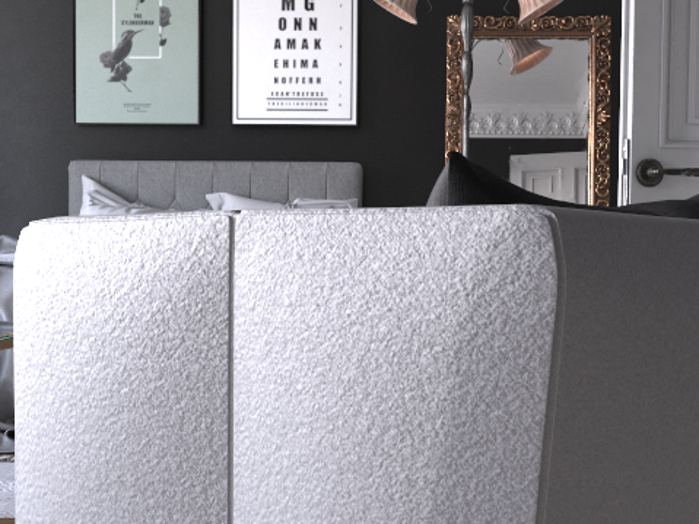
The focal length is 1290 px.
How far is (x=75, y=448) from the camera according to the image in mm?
1384

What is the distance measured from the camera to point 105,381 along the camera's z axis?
1.35m

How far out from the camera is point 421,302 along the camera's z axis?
107 cm

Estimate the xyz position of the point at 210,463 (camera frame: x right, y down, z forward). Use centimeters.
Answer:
(-14, 20, 127)

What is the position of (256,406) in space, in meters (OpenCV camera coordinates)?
(-0.09, 0.14, 1.22)

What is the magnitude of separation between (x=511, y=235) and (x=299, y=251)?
0.76ft

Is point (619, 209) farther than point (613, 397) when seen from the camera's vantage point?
Yes

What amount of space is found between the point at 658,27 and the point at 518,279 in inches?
107

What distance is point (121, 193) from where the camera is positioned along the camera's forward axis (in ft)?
26.0

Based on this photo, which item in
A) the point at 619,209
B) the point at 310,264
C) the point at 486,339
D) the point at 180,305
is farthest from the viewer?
the point at 619,209

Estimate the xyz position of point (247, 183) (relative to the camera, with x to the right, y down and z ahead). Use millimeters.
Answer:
(-614, -473, 7860)

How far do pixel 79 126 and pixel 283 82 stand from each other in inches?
51.4

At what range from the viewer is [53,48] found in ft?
26.7

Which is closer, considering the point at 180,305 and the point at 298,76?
the point at 180,305

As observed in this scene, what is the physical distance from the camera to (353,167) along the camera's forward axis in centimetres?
782

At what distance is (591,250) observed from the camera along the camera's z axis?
1.03 meters

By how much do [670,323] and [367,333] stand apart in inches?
10.2

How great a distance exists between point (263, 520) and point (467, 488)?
248mm

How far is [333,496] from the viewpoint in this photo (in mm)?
1133

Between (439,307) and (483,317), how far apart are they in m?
0.04

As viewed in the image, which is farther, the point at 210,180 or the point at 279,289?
the point at 210,180

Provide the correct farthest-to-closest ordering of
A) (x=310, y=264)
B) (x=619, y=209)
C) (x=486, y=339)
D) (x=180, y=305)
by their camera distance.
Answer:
1. (x=619, y=209)
2. (x=180, y=305)
3. (x=310, y=264)
4. (x=486, y=339)

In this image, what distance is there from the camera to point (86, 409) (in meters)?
1.37
